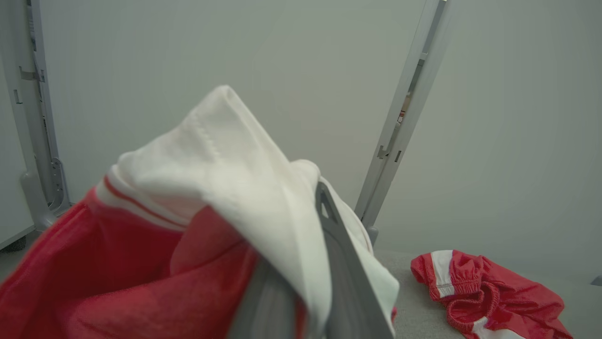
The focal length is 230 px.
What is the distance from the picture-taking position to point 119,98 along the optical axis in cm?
65.3

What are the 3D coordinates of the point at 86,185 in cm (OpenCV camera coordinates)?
(-74.5, -0.4, 77.6)

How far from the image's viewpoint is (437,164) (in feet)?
2.214

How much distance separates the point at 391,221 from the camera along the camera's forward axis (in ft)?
2.522

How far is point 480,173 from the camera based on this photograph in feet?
2.218

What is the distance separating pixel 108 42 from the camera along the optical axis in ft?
1.928

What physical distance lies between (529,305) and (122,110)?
101.0cm

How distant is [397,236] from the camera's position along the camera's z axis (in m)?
0.790

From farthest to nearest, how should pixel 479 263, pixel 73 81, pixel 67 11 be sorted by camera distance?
pixel 73 81, pixel 67 11, pixel 479 263

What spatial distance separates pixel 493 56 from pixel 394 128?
28.3cm

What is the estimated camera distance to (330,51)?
57.2cm

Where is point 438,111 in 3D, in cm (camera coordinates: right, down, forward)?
(37.1, -20.2, 61.3)

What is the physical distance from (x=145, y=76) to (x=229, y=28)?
10.82 inches

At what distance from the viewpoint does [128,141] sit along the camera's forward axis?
0.706 meters

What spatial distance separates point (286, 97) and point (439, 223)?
2.078 feet

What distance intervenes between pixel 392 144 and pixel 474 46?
297 mm

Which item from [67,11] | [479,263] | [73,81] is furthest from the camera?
[73,81]

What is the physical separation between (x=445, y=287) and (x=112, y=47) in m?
0.923

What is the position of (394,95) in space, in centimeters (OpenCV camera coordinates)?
(24.9, -24.3, 60.8)

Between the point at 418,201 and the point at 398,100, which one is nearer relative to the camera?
the point at 398,100

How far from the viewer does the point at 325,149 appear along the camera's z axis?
0.683m
